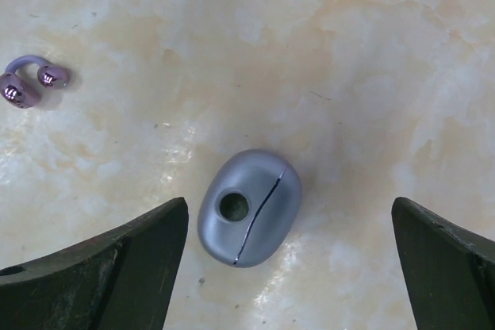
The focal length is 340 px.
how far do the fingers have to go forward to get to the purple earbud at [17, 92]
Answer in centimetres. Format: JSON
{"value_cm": 5.2}
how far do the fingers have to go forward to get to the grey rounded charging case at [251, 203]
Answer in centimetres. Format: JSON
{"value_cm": 1.3}
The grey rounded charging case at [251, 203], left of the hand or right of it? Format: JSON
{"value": "left"}
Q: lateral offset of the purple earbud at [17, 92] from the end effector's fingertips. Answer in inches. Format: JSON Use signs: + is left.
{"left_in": 5.3}
